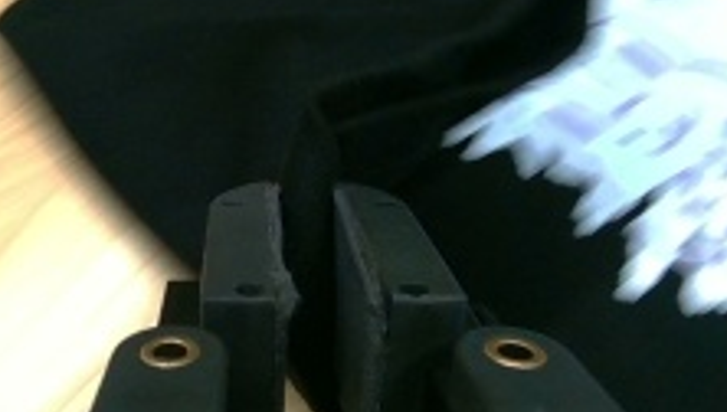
is the black T-shirt near <240, 47> further away than 0.1 meters from cam
[A] No
[B] Yes
-> B
is pixel <650, 207> further away than 0.13 meters from cam
[A] No
[B] Yes
-> B
is pixel <548, 204> further away than 0.079 meters from cam
[A] No
[B] Yes
-> B
